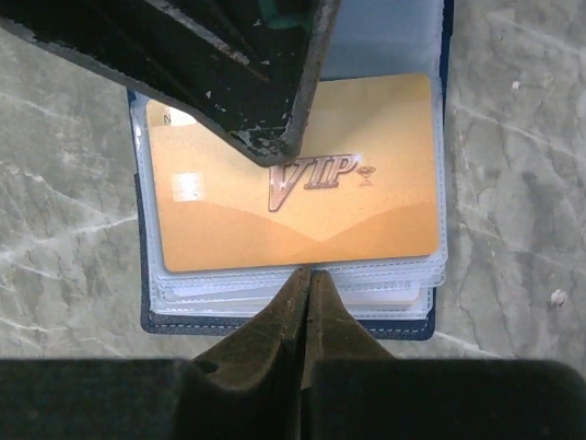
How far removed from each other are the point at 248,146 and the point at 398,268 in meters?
0.062

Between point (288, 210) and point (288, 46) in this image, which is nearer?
point (288, 46)

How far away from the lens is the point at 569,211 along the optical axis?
0.153 metres

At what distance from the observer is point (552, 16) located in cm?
14.0

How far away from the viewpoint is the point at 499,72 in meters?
0.146

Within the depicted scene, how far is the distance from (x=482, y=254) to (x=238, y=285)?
8.4 centimetres

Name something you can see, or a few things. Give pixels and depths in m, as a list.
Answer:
- top sleeve (294, 200): 0.144 m

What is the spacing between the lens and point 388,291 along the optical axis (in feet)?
0.510

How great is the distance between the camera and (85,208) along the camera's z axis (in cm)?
17.7

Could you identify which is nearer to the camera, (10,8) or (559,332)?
(10,8)

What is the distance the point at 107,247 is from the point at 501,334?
0.147 meters

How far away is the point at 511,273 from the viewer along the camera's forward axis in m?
0.160

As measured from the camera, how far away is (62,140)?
0.172 meters

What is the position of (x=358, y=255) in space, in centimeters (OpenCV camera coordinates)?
(2.0, 1.1, 14.4)

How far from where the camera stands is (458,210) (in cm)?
15.8

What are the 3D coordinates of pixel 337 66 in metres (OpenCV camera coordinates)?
(0.014, -0.047, 0.145)

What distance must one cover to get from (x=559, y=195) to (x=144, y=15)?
135mm
